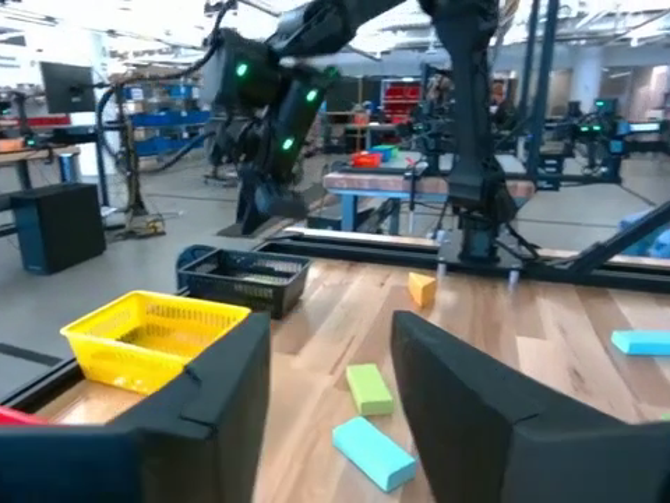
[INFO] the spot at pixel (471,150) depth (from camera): 0.7 m.
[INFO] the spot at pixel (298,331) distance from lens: 0.5 m.
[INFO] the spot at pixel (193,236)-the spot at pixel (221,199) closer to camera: The spot at pixel (193,236).
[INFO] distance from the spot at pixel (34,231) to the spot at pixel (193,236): 1.3 m.
